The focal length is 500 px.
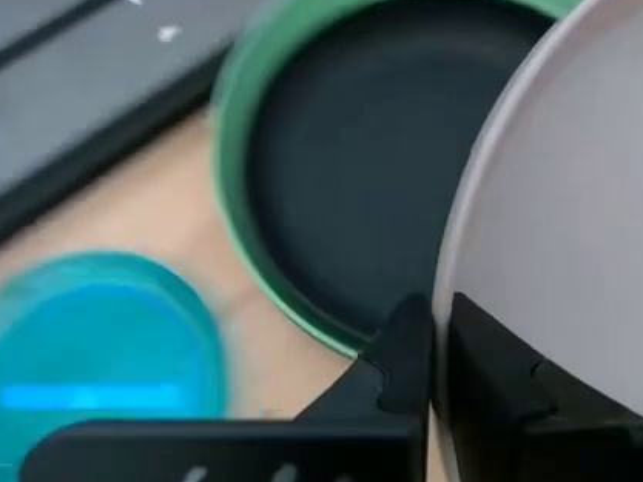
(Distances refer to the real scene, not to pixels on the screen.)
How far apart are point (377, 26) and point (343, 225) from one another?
0.380 ft

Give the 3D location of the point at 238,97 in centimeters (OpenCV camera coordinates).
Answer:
(-4.2, -7.4, 26.5)

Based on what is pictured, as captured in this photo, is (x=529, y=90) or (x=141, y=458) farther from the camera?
(x=529, y=90)

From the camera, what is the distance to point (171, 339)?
281 mm

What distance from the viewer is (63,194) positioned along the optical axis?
0.313 m

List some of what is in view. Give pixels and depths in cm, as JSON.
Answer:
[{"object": "blue plate", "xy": [76, 371], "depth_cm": 28.1}]

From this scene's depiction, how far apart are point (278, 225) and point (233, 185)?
29 millimetres

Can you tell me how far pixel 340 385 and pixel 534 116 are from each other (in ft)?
0.248

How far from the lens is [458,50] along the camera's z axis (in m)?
0.269

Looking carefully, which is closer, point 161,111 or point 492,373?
point 492,373

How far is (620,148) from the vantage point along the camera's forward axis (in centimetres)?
11.0

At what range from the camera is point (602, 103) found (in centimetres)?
10.8

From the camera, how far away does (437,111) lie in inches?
10.38

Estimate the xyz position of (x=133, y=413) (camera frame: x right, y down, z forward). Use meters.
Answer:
(-0.096, 0.089, 0.271)

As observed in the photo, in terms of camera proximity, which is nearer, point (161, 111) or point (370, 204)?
point (370, 204)

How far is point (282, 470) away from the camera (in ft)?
0.115

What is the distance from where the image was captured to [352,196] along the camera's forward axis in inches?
9.99

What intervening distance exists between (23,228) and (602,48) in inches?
12.42
